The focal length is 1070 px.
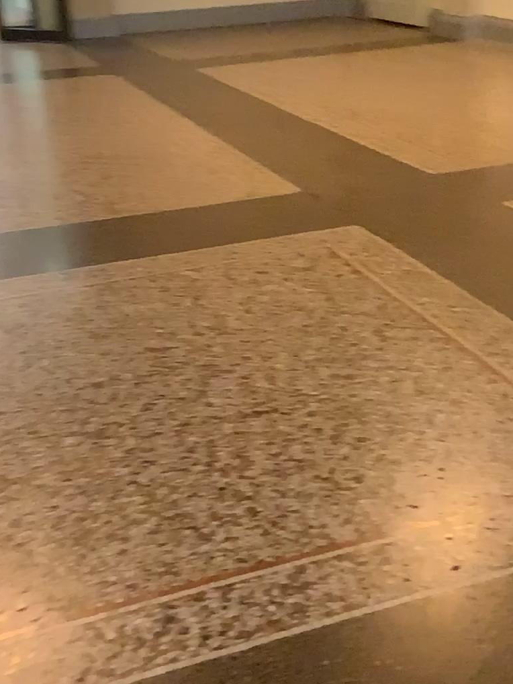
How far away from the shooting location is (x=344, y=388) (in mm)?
2434

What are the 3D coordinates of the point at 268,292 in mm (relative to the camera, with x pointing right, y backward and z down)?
(36, -3042, -141)

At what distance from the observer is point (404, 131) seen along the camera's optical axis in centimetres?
482

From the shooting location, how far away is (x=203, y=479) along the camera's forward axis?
2.10 m

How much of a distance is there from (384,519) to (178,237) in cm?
187

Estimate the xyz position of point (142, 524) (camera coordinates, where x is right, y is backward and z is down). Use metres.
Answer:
(-0.21, -1.96, 0.33)

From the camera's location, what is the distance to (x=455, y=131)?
480 cm

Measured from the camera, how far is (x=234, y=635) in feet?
5.43

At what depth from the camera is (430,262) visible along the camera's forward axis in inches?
126

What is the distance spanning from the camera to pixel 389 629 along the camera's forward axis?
163 cm

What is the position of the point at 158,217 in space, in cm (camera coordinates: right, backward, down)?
(-35, -383, -45)

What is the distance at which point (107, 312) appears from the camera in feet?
9.75

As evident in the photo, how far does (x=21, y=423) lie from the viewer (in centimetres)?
237
